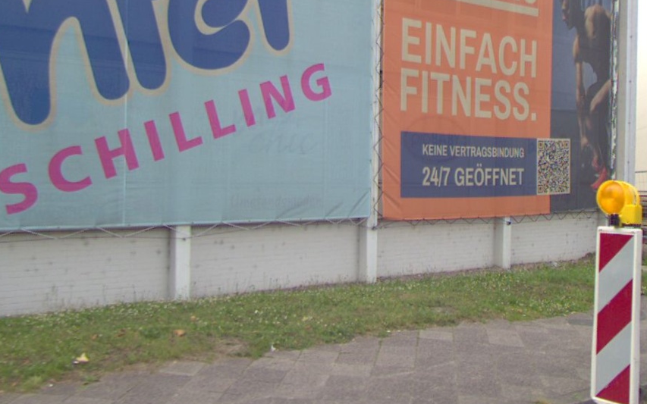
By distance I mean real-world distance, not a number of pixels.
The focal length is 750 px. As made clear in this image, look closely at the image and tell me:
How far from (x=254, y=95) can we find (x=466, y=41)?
504 centimetres

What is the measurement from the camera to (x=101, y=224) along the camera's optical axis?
35.0 feet

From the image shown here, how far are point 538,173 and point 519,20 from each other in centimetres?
322

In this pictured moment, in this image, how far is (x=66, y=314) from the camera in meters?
10.5

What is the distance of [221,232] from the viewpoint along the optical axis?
1216cm

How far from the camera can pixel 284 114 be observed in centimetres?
1240

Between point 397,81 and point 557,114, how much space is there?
4.89m

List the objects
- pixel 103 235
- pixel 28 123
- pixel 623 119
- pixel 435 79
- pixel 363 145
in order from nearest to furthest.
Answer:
pixel 28 123 < pixel 103 235 < pixel 363 145 < pixel 435 79 < pixel 623 119

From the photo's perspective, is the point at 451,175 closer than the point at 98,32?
No

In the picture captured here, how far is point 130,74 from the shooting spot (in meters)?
10.8

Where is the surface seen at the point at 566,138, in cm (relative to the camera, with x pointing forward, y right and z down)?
(1691, 552, -139)

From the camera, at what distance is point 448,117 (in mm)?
14653

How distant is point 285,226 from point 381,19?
4050 mm

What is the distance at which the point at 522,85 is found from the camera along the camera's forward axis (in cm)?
1592

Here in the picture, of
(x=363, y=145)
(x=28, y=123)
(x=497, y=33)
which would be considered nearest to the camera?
(x=28, y=123)

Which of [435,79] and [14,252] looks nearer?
[14,252]

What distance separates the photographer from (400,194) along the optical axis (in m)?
14.0

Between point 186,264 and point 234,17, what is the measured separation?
378 centimetres

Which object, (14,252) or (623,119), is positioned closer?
(14,252)

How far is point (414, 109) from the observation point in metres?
14.1

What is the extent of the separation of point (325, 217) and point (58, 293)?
452 cm

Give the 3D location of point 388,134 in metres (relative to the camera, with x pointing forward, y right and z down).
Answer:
(13.78, 1.21, -1.20)

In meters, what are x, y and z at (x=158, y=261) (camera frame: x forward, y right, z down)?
(11.54, -2.50, 0.86)
